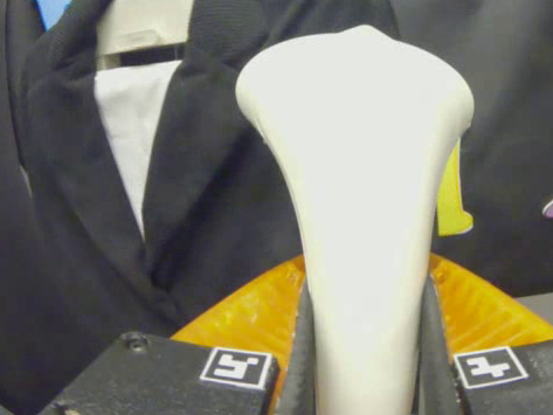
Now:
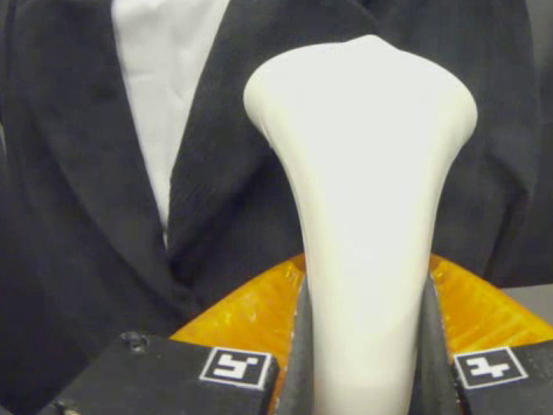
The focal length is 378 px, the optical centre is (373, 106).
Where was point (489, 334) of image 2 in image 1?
on the gripper
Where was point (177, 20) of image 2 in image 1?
[138, 98]
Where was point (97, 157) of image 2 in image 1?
[95, 197]
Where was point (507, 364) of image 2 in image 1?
on the gripper
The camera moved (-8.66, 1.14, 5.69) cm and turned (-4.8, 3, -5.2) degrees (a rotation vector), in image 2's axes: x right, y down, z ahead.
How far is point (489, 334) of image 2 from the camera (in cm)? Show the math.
Match in image 1: it moves with the camera, so can't triangulate
Estimated depth ≈ 7.9 cm
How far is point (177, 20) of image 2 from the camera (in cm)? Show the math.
Match in image 1: (138, 98)
Lens distortion: too large to triangulate
Estimated depth ≈ 19.8 cm
